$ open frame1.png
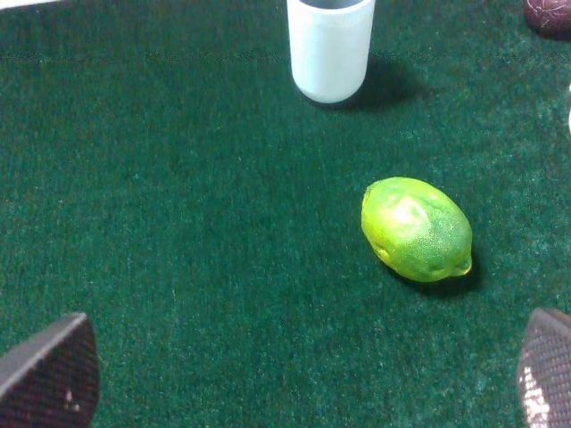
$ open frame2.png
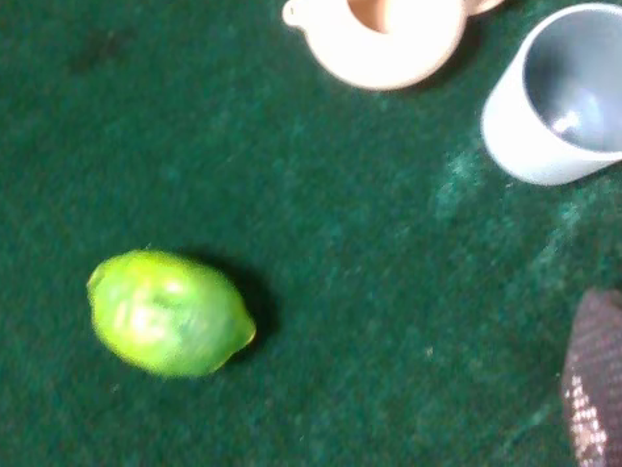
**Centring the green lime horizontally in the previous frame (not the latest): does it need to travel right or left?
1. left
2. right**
1. left

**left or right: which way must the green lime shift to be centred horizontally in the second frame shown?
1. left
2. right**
2. right

